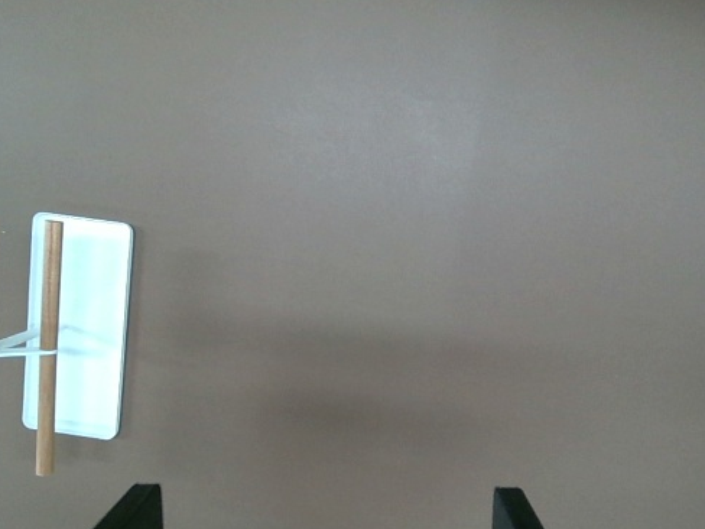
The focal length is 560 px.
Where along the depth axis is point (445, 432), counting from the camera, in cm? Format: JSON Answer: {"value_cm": 59.4}
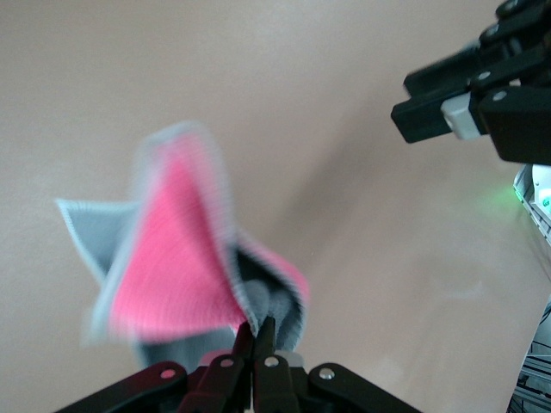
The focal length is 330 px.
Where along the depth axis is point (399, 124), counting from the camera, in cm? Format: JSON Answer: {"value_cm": 21.5}
